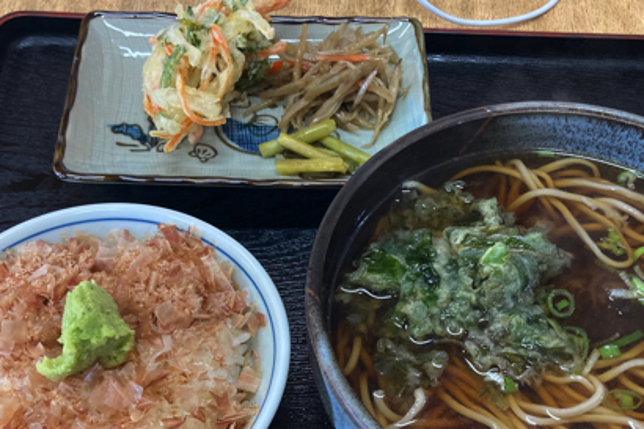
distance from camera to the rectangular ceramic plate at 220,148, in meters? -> 0.455 meters
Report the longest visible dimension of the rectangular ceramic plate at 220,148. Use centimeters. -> 19.0 centimeters
